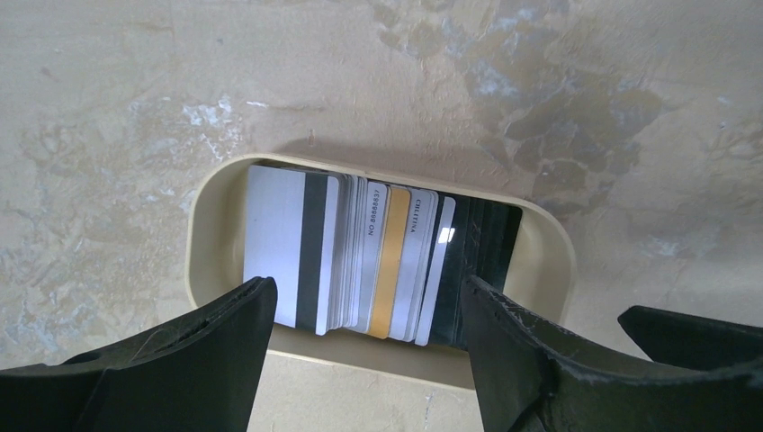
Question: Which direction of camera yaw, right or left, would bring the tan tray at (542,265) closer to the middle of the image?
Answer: right

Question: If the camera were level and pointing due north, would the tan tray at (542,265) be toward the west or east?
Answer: east

